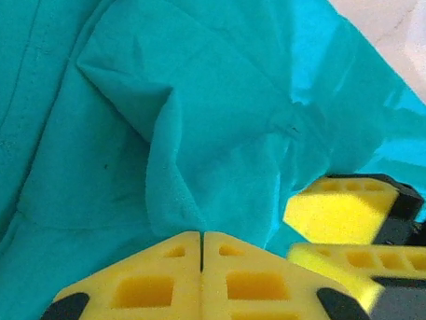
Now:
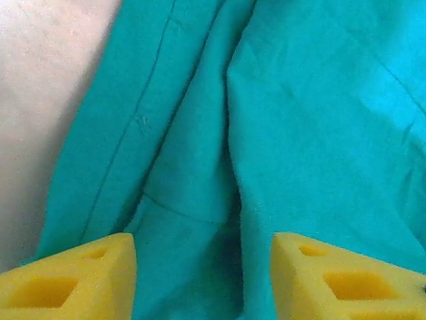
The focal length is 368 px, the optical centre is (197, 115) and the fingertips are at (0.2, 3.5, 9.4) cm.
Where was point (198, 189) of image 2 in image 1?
[66, 202]
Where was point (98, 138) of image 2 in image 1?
out of view
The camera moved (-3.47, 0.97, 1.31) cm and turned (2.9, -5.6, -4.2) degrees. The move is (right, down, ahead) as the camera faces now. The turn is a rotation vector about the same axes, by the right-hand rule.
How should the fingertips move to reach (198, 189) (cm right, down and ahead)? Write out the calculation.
Same point in image 1: (66, 202)
Lens distortion: small
With the camera's turn undone = (66, 202) rotated by (-2.9, 5.6, 4.2) degrees = (97, 211)
Shift in x = 97 - 198 = -101 px
Pixels from centre = 97 - 197 = -100 px
Depth = (focal length · move right - pixels from centre · move ahead) / shift = (368 · (-3.47) - (-100) · 1.31) / (-101) = (-1276.96 - (-131)) / (-101) = -1145.96 / (-101) = 11.3 cm
Right of the camera = (x - centre x) · depth / focal length = (198 - 197) · 11.3 / 368 = 0.0 cm
Down from the camera = (y - centre y) · depth / focal length = (189 - 115) · 11.3 / 368 = 2.3 cm
From the fingertips = (right, down, depth) - fingertips = (0.0, 2.3, 11.3) - (0.2, 3.5, 9.4) = (-0.2, -1.2, 1.9) cm
Between the fingers? no
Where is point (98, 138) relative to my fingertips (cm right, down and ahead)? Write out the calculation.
Same point in image 1: out of view, so can't triangulate
Depth by eye ≈ 10.5 cm
Right of the camera = (x - centre x) · depth / focal length = (98 - 197) · 10.5 / 368 = -2.8 cm
Down from the camera = (y - centre y) · depth / focal length = (138 - 115) · 10.5 / 368 = 0.7 cm
From the fingertips = (right, down, depth) - fingertips = (-2.8, 0.7, 10.5) - (0.2, 3.5, 9.4) = (-3.0, -2.8, 1.1) cm
Between the fingers? no
